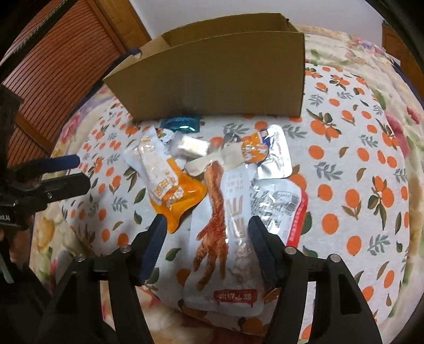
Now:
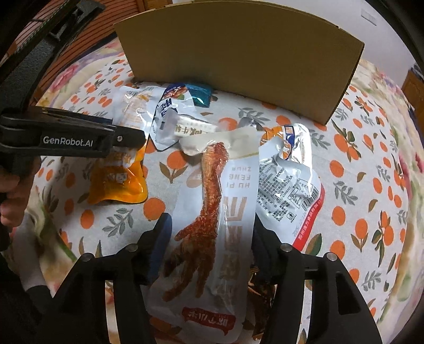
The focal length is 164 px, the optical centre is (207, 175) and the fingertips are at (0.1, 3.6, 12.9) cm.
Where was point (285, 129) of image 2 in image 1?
[260, 133]
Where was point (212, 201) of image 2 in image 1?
[218, 204]
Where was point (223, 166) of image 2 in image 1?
[221, 178]
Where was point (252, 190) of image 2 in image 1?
[246, 189]
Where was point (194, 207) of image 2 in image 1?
[206, 212]
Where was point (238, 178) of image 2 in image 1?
[234, 183]
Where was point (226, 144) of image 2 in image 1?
[219, 161]
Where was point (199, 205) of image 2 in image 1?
[210, 210]
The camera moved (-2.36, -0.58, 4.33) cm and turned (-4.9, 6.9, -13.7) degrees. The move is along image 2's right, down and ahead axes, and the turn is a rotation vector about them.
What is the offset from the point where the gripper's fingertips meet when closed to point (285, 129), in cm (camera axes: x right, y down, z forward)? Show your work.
In image 1: (260, 133)
Lens distortion: too large to triangulate
Depth by eye ~ 14.6 cm
Right of the camera ~ 7.8 cm
Down from the camera ~ -4.7 cm
Offset = (right, down, depth) - fingertips = (7.8, -4.7, 14.6) - (0.1, 3.6, 12.9) = (7.7, -8.3, 1.7) cm
Between the fingers? no
